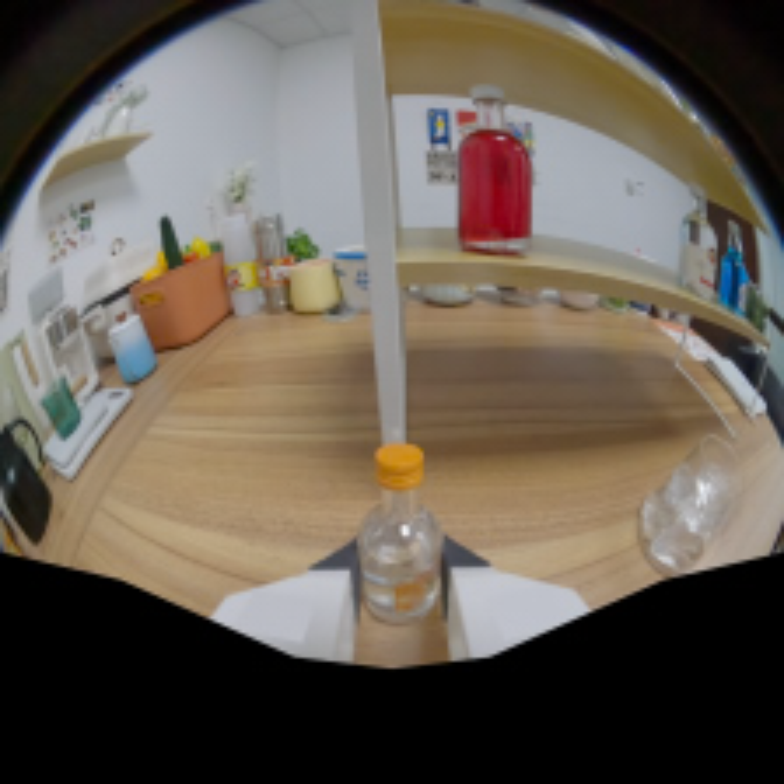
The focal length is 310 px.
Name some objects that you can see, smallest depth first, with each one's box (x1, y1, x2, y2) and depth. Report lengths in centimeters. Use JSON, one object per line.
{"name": "red liquid glass bottle", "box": [458, 84, 532, 256], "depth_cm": 10.2}
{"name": "wooden shelf", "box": [396, 228, 770, 346], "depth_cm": 13.4}
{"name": "orange storage basket", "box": [130, 252, 231, 350], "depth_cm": 43.5}
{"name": "blue and white cup", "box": [332, 245, 371, 312], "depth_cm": 46.8}

